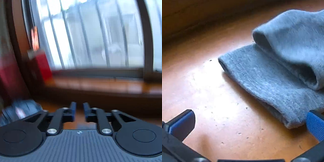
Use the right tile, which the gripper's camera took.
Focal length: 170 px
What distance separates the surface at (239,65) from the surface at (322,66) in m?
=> Approximately 0.084 m.
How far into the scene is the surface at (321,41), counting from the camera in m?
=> Depth: 0.179 m.
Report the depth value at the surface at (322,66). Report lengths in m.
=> 0.147 m from the camera.
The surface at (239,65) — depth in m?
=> Roughly 0.181 m.
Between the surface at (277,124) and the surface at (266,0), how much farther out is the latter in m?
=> Just about 0.156 m.
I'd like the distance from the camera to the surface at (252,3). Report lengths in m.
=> Maybe 0.297 m.
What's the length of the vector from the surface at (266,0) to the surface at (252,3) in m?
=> Best guess: 0.032 m.
